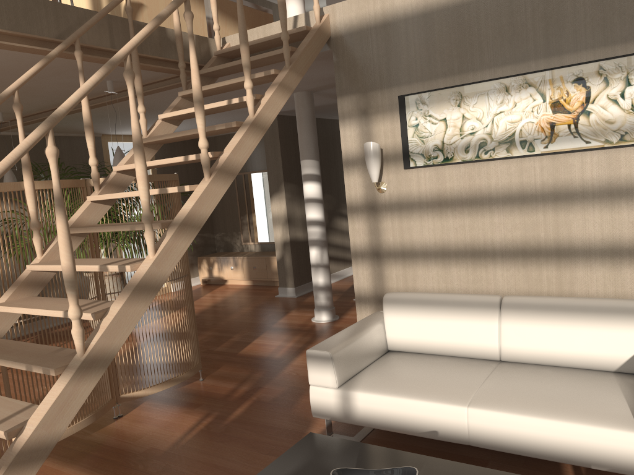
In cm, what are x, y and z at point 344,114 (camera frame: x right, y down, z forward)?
(20, -88, 392)

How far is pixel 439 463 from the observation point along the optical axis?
222cm

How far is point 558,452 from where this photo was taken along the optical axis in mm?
2335

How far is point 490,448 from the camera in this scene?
98.6 inches

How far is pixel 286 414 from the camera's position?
3.56 metres

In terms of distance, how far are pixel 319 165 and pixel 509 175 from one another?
2636 mm

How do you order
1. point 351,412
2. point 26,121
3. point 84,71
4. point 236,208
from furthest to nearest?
point 236,208
point 26,121
point 84,71
point 351,412

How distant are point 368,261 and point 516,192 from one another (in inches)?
45.2

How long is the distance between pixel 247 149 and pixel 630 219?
217cm

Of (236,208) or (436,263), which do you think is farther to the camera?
(236,208)

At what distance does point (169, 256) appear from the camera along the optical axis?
260 centimetres

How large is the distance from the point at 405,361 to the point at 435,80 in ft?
5.84

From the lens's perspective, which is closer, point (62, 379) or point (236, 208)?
point (62, 379)

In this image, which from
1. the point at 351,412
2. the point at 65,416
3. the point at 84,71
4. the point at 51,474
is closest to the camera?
the point at 65,416

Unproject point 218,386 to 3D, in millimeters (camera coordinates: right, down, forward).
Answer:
(-753, 1141, 4189)

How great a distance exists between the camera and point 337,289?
7.43 metres

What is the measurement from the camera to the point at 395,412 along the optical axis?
2739mm

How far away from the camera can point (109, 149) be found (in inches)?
301

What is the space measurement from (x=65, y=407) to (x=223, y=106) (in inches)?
80.0

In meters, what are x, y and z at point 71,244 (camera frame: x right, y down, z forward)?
(-0.98, 0.03, 2.19)

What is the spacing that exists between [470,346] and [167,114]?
2442mm

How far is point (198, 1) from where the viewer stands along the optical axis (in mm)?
5709

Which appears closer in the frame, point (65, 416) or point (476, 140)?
point (65, 416)
